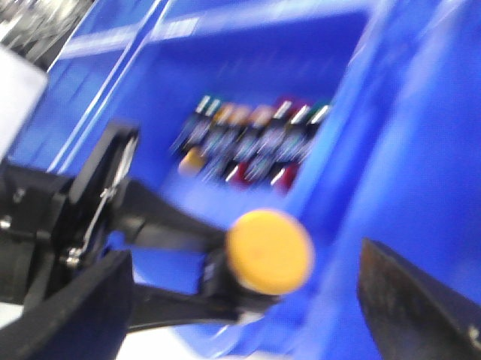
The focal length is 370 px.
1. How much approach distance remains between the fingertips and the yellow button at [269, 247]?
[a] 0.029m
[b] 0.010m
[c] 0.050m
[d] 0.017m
c
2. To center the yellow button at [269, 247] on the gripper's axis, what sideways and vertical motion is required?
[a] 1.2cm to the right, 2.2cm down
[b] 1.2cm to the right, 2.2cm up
a
